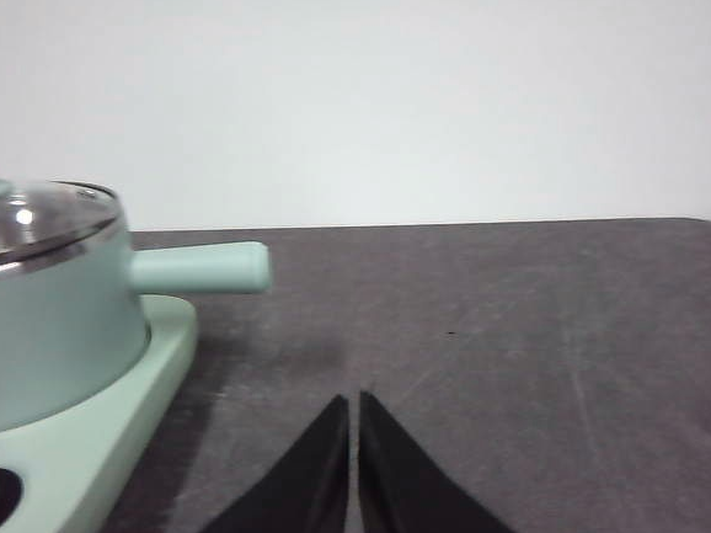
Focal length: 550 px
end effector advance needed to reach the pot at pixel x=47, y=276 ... 0.153 m.
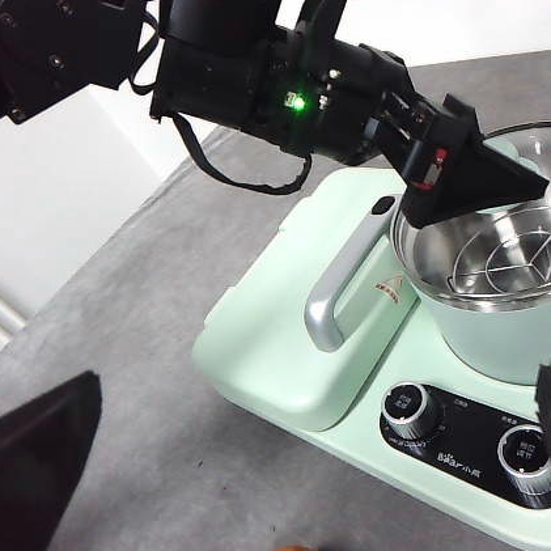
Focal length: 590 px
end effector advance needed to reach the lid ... 0.264 m.
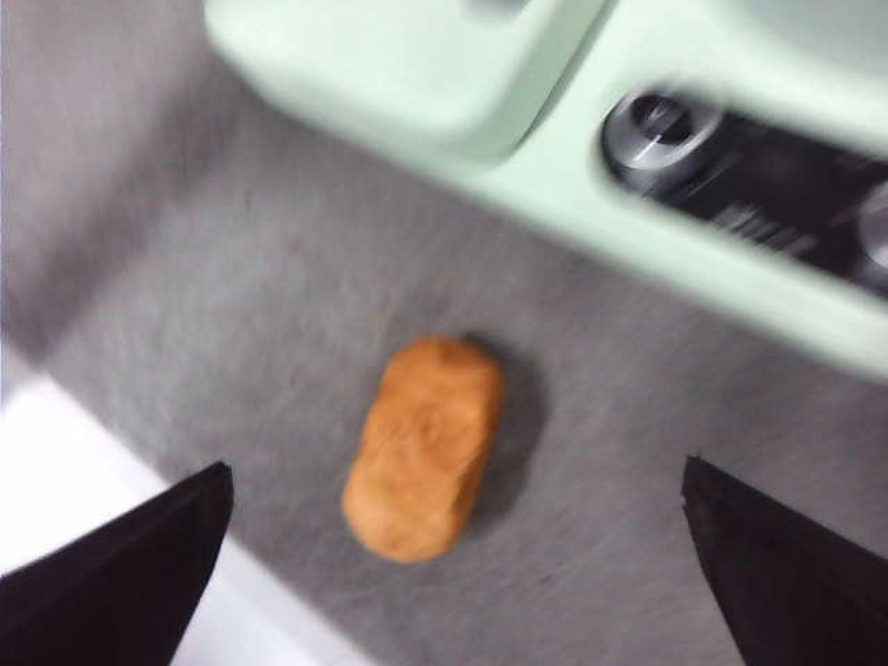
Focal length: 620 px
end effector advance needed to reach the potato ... 0.101 m.
